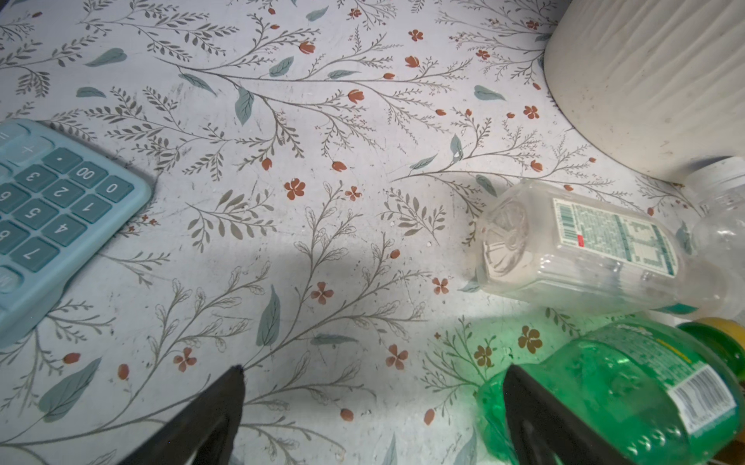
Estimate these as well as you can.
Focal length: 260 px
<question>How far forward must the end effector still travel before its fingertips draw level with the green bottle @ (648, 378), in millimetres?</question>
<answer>16 millimetres more.</answer>
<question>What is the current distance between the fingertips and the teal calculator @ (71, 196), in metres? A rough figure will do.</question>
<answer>That's about 0.22 metres.</answer>
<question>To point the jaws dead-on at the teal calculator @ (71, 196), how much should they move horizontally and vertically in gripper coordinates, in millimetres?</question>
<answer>Shift 190 millimetres to the left and 32 millimetres up.</answer>
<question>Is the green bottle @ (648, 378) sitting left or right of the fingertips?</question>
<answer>I'm going with right.</answer>
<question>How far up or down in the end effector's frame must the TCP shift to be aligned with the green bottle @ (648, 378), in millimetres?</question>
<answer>The up/down move of the end effector in its own frame that lines it up with the green bottle @ (648, 378) is 22 millimetres down.</answer>
